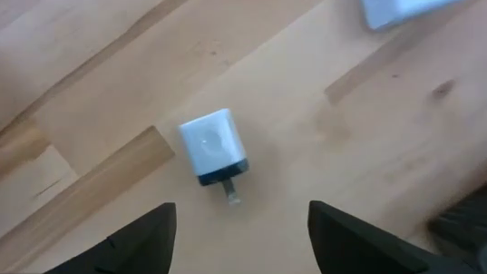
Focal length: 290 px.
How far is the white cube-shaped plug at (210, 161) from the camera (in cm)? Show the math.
Physical size ≈ 2.7 cm
Edges: (193, 168), (244, 150)
Apparent size = √((244 − 193)² + (168 − 150)²) = 54 px
Depth = focal length × physical size ÷ apparent size = 290 × 2.7 ÷ 54 = 14.5 cm
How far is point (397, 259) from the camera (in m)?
0.06
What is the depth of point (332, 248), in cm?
8.7
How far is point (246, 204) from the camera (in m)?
0.18
